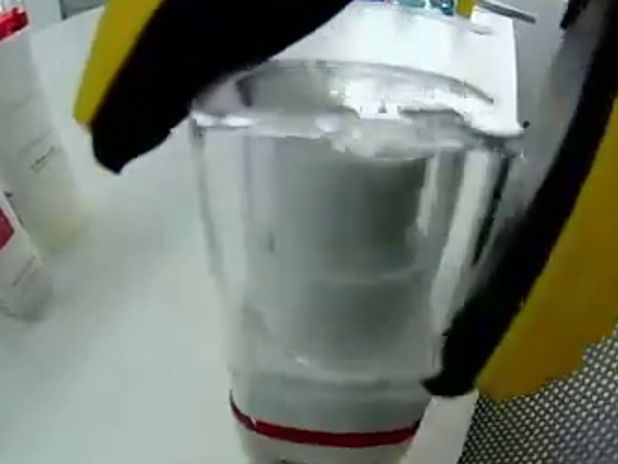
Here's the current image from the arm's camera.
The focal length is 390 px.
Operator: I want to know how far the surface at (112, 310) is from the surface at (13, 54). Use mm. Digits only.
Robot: 129
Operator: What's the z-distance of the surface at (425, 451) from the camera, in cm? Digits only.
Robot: 11.9
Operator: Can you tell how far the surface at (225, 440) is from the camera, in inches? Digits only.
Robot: 4.7
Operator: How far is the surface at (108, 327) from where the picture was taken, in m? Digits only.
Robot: 0.152
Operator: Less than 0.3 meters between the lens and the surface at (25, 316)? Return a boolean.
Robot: true
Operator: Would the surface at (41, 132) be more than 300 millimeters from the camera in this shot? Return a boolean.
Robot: false
